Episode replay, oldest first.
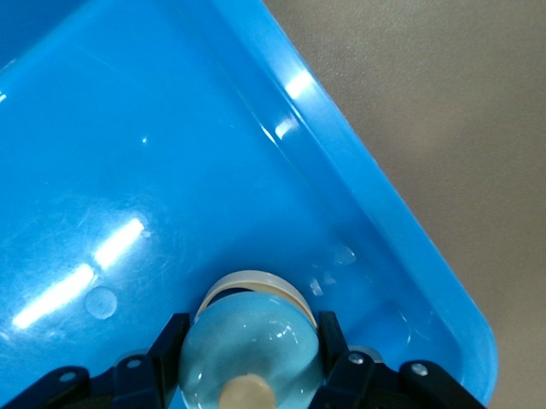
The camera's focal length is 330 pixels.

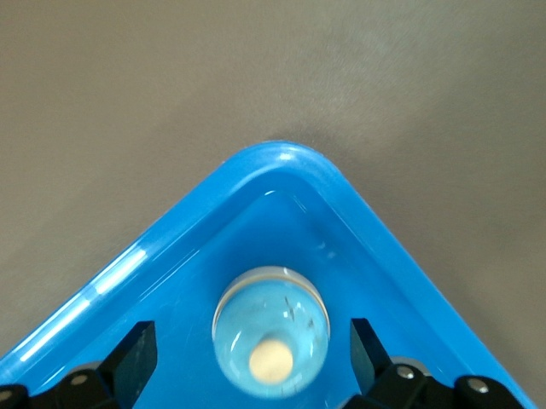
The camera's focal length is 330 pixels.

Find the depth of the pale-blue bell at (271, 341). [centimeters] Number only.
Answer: 15.4
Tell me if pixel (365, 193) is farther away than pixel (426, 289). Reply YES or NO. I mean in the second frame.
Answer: YES.
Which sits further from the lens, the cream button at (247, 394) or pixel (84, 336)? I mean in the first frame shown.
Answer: pixel (84, 336)
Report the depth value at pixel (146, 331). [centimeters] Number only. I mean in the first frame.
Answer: 15.9
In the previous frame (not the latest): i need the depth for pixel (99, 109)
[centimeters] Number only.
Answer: 14.7
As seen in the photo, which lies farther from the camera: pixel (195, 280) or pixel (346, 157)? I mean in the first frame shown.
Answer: pixel (195, 280)
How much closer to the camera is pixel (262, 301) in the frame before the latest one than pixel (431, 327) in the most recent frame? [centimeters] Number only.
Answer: 3.5
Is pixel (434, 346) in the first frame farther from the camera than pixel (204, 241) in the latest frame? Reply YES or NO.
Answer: NO.
